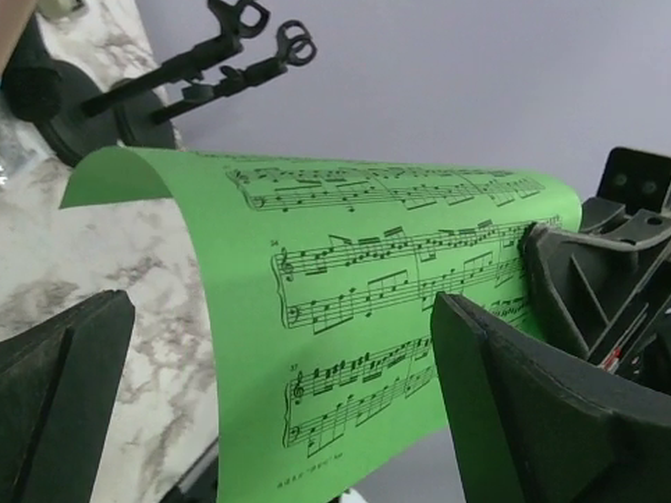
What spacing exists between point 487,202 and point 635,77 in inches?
20.41

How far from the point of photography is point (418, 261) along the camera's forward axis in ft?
0.664

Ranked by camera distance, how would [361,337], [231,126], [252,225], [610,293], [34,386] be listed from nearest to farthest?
[34,386]
[252,225]
[361,337]
[610,293]
[231,126]

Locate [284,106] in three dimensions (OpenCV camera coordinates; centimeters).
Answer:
(-7.0, -19.8, 74.0)

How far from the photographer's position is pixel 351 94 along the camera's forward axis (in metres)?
0.719

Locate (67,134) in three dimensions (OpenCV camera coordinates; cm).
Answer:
(-24.7, -10.8, 48.4)

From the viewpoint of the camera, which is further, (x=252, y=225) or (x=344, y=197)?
(x=344, y=197)

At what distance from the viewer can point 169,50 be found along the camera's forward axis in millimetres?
763

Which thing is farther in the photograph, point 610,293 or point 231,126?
point 231,126

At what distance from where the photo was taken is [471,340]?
4.55 inches

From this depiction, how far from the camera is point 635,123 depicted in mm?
646

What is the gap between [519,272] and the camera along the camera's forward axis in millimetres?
256

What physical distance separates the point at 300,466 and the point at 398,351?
0.173 feet

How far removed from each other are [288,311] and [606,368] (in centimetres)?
19.3

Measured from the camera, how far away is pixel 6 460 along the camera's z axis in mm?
84

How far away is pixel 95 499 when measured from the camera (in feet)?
1.372

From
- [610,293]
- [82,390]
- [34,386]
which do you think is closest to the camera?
[34,386]

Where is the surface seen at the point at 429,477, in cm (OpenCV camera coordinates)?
(13.4, 32.4, 80.0)

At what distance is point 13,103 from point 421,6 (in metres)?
0.490

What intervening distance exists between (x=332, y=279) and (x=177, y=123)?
66.8cm

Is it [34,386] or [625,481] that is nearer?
[625,481]

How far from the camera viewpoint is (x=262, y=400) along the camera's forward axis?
16.1 cm

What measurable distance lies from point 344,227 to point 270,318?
0.141 ft
